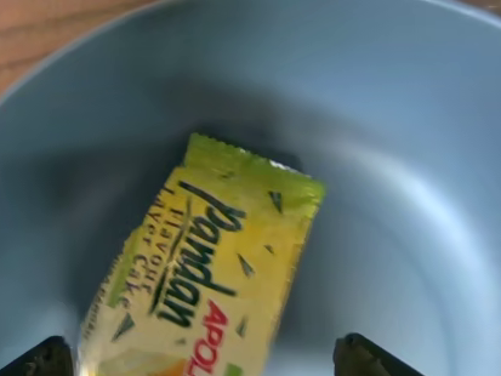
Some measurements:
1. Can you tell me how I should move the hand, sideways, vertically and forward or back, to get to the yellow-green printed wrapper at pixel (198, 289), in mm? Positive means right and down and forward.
[0, -2, 24]
